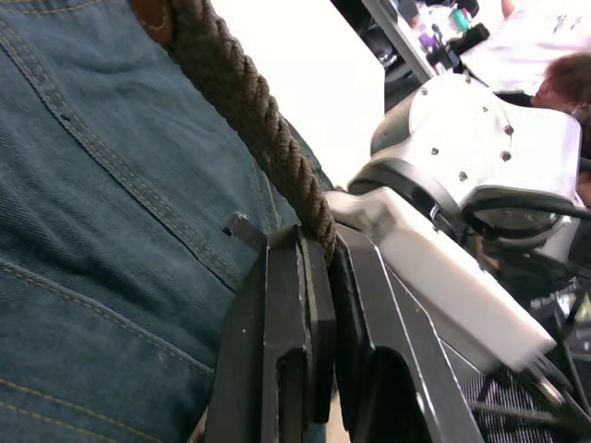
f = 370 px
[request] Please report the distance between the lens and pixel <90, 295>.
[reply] 15.2 cm.
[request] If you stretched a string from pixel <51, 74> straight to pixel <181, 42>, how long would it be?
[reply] 16.4 cm.
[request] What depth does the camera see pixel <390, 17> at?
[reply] 106.8 cm.
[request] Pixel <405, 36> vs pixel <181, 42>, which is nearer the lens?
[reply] Pixel <181, 42>.
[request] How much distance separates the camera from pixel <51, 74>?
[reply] 18.1 cm.
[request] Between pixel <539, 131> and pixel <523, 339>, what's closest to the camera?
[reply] Pixel <523, 339>.
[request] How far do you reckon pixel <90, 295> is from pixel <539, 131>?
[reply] 22.1 cm.
